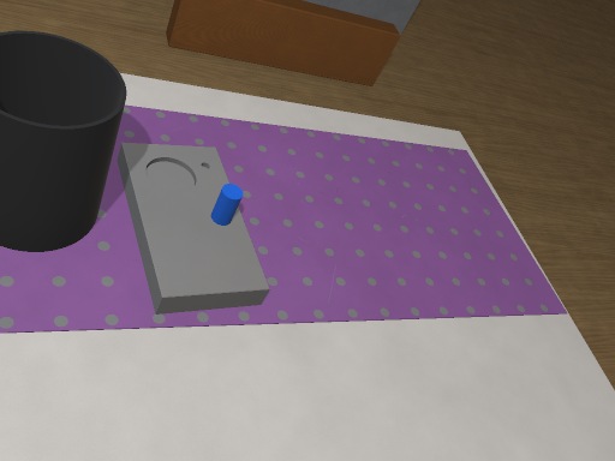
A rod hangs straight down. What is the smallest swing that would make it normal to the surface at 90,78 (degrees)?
About 90 deg.
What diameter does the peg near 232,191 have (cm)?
About 1.5cm.
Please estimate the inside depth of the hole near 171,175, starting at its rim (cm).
About 0.4cm.
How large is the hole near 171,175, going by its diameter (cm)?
About 3.7cm.
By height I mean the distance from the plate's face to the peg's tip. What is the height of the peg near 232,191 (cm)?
About 2.7cm.
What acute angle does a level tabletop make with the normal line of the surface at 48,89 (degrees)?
About 0 deg.
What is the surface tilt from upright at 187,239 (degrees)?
About 90 deg.
